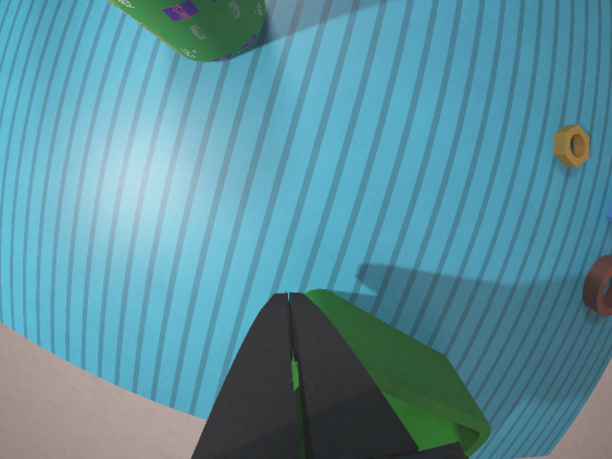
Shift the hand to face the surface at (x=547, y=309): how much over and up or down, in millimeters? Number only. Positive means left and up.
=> [-202, -52]
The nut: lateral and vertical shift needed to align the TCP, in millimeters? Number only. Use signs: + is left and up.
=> [-209, 68]
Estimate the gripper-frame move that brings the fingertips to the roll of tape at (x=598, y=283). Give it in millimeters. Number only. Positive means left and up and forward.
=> [-239, -25, 5]
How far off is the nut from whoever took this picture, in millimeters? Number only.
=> 181
